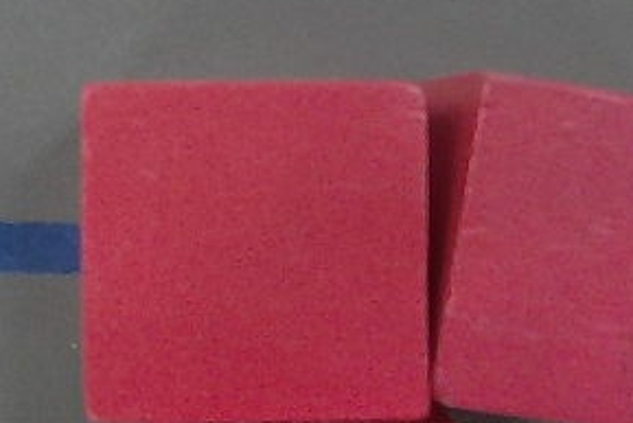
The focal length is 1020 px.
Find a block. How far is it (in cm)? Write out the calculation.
Location: (252, 222)
Opposite edges: (84, 253), (426, 253)
Apparent span = 426 - 84 = 342 px
Physical span ~ 5.1 cm
Distance from the camera = focal length * physical span / apparent span = 1020 * 5.1 / 342 = 15.2 cm
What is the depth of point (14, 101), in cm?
19.6
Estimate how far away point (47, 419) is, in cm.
19.8
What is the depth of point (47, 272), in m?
0.197
